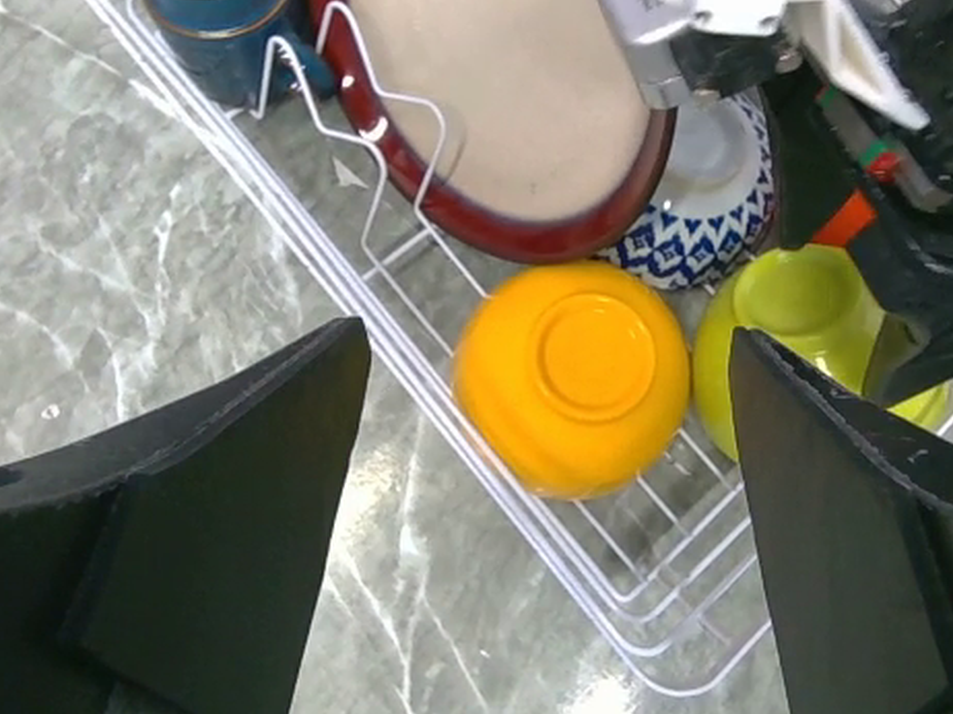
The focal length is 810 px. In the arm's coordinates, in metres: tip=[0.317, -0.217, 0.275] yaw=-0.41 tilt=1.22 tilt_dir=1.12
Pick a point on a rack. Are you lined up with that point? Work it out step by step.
Rack: at (652, 558)
Spot straight below the gripper: (514, 446)
Offset right in the picture ≈ 0.071 m
Offset up in the picture ≈ -0.045 m
Picture right, in the arm's axes = (cos(yaw), sin(yaw)) = (cos(-0.41), sin(-0.41)) = (0.917, -0.399)
Picture up, in the arm's axes = (-sin(yaw), cos(yaw)) = (0.399, 0.917)
Move = offset right × picture right + offset up × picture up = 0.071 × (0.917, -0.399) + (-0.045) × (0.399, 0.917) = (0.047, -0.070) m
New position = tip + move = (0.317, -0.217) + (0.047, -0.070) = (0.364, -0.287) m
Distance to move = √(0.047² + (-0.070)²) = 0.084 m
Lined up (within 0.02 m)? 0.084 ≥ 0.02, so no
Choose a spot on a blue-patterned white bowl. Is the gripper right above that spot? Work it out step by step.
Blue-patterned white bowl: at (712, 203)
Spot straight below the gripper: (514, 446)
Offset right in the picture ≈ 0.085 m
Offset up in the picture ≈ 0.110 m
Picture right, in the arm's axes = (cos(yaw), sin(yaw)) = (cos(-0.41), sin(-0.41)) = (0.917, -0.399)
Picture up, in the arm's axes = (-sin(yaw), cos(yaw)) = (0.399, 0.917)
Move = offset right × picture right + offset up × picture up = 0.085 × (0.917, -0.399) + 0.110 × (0.399, 0.917) = (0.122, 0.067) m
New position = tip + move = (0.317, -0.217) + (0.122, 0.067) = (0.439, -0.150) m
Distance to move = √(0.122² + 0.067²) = 0.139 m
Lined up (within 0.02 m)? 0.139 ≥ 0.02, so no
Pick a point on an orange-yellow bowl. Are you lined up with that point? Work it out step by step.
Orange-yellow bowl: at (570, 362)
Spot straight below the gripper: (514, 446)
Offset right in the picture ≈ 0.021 m
Offset up in the picture ≈ 0.032 m
Picture right, in the arm's axes = (cos(yaw), sin(yaw)) = (cos(-0.41), sin(-0.41)) = (0.917, -0.399)
Picture up, in the arm's axes = (-sin(yaw), cos(yaw)) = (0.399, 0.917)
Move = offset right × picture right + offset up × picture up = 0.021 × (0.917, -0.399) + 0.032 × (0.399, 0.917) = (0.032, 0.021) m
New position = tip + move = (0.317, -0.217) + (0.032, 0.021) = (0.349, -0.196) m
Distance to move = √(0.032² + 0.021²) = 0.038 m
Lined up (within 0.02 m)? 0.038 ≥ 0.02, so no
